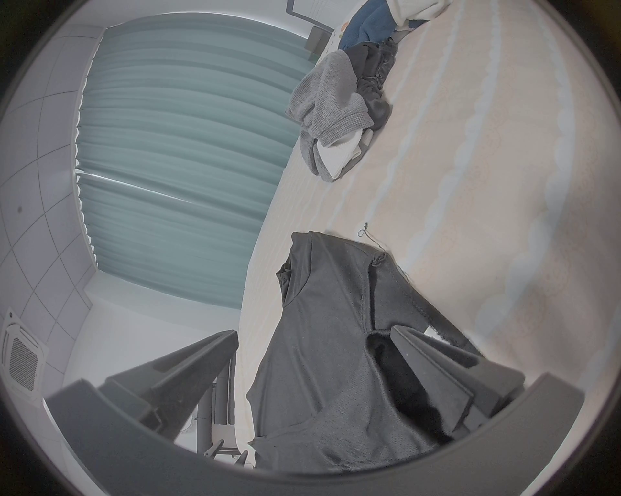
**Question:** As seen in the photo, which lies farther from the camera: the spot at 335,166 or the spot at 350,369? Answer in JSON.
**Answer:** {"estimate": "spot at 335,166"}

**Question:** The spot at 401,360 and the spot at 253,242: which of them is farther from the lens? Answer in JSON.
**Answer:** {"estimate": "spot at 253,242"}

**Question:** The spot at 275,110 farther than the spot at 375,249 by? Measure in millimetres. Answer in JSON.
**Answer:** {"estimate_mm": 927}

**Question:** Find the distance between the spot at 272,375 and the camera. Measure in millimetres. Answer in JSON.
**Answer:** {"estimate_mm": 310}

**Question:** How far apart, point to point, are the spot at 275,110 and the spot at 272,375? Measure in millimetres. Answer in JSON.
**Answer:** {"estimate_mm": 1593}

